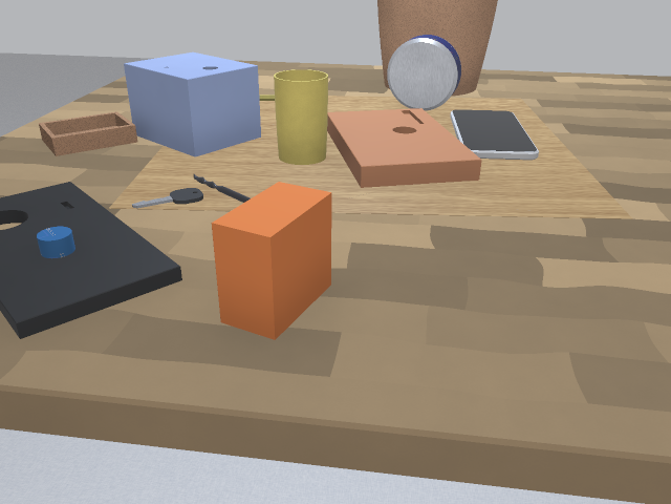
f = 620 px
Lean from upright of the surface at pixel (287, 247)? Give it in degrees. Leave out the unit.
0

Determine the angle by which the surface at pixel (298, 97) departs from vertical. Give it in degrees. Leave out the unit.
1

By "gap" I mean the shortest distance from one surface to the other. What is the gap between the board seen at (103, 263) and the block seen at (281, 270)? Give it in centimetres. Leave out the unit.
5.0

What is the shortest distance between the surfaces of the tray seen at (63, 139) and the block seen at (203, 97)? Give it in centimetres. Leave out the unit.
0.5

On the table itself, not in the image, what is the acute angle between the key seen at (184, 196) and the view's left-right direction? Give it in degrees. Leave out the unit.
29

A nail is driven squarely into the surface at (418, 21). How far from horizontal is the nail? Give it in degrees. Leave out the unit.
6

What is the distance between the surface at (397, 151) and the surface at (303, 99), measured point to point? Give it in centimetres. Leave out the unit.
9.7

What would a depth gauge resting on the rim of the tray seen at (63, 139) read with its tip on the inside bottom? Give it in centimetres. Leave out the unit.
1.4

